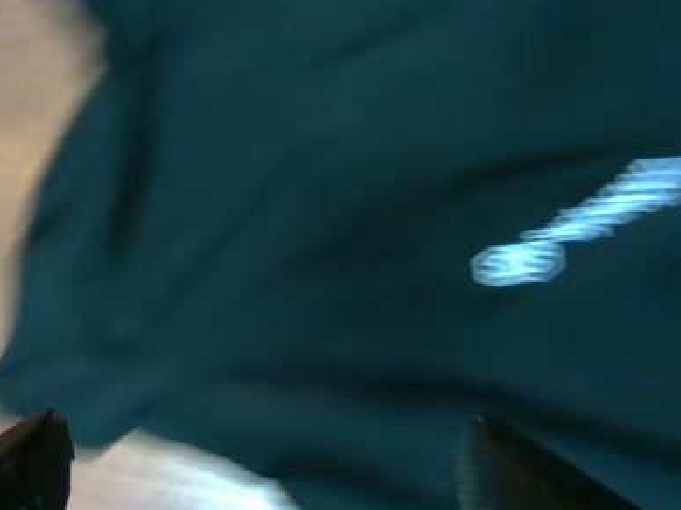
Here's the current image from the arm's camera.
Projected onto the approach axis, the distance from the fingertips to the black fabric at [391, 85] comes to 8 inches.
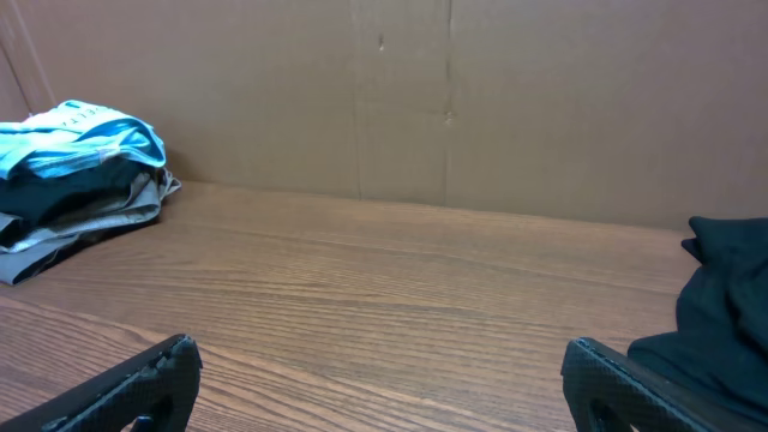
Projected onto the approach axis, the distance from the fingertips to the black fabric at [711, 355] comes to 7 inches.
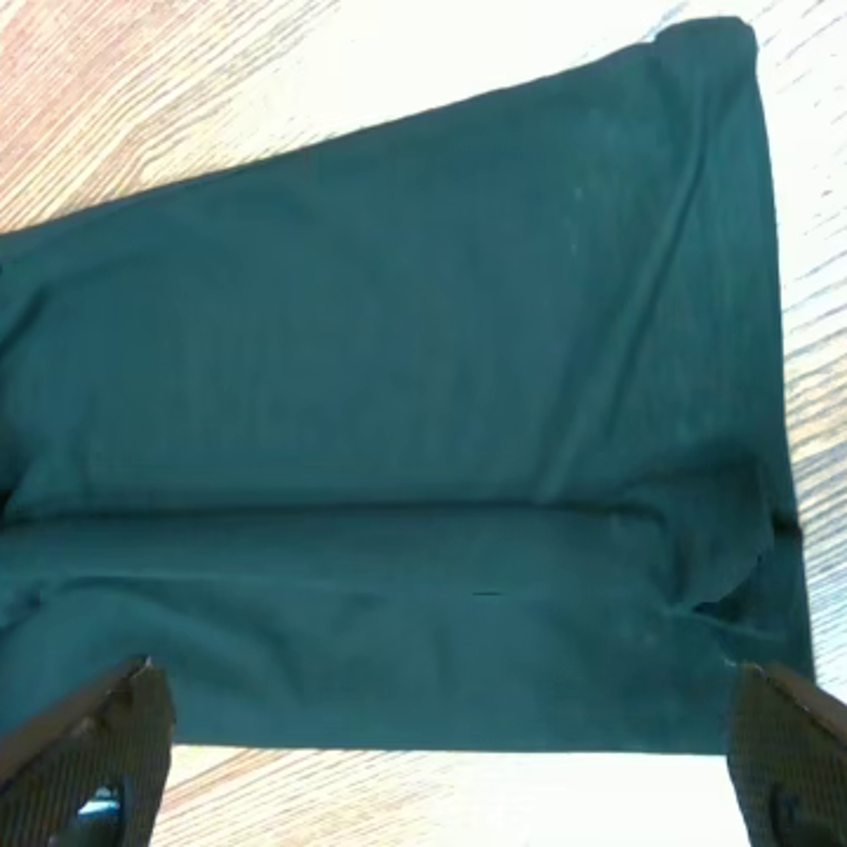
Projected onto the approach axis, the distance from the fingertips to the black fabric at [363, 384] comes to 10 inches.
